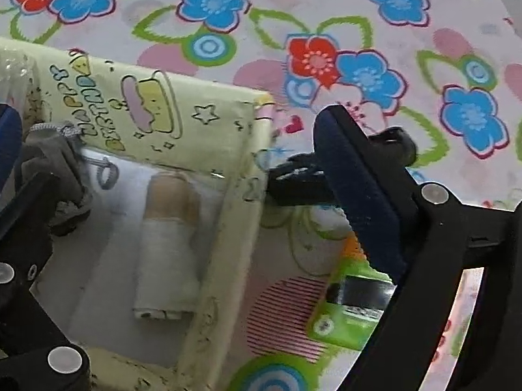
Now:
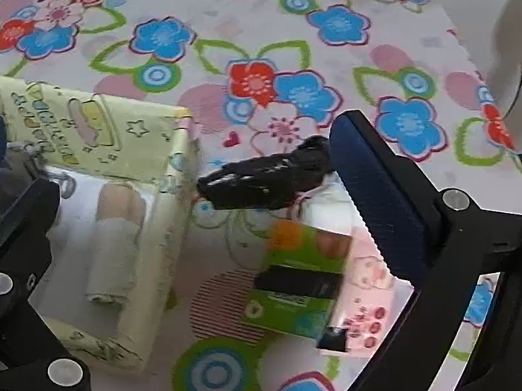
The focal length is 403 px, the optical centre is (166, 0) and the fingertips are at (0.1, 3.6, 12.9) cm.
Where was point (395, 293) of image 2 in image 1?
[457, 303]
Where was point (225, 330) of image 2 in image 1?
[285, 346]
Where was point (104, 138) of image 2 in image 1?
[162, 123]
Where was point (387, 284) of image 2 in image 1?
[460, 296]
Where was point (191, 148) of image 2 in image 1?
[271, 140]
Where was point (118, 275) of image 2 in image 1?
[172, 287]
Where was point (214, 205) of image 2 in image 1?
[276, 201]
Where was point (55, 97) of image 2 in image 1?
[105, 73]
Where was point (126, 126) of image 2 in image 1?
[192, 110]
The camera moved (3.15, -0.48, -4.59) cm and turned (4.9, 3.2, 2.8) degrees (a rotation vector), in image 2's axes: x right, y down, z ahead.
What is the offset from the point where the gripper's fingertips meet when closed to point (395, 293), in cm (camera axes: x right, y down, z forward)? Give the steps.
Match in image 1: (457, 303)
Lens distortion: too large to triangulate
Depth ~ 18.8 cm
Right of the camera ~ 15.9 cm
Down from the camera ~ 20.3 cm
From the fingertips = (right, down, depth) - fingertips = (15.9, 20.3, 18.8) - (0.1, 3.6, 12.9) = (15.8, 16.7, 5.9) cm
Would the fingertips close on that exact spot? no
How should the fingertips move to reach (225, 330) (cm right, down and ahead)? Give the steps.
Match in image 1: (285, 346)
Lens distortion: too large to triangulate
Depth ~ 19.1 cm
Right of the camera ~ 3.8 cm
Down from the camera ~ 21.2 cm
From the fingertips = (right, down, depth) - fingertips = (3.8, 21.2, 19.1) - (0.1, 3.6, 12.9) = (3.7, 17.6, 6.2) cm
Would the fingertips close on that exact spot? no
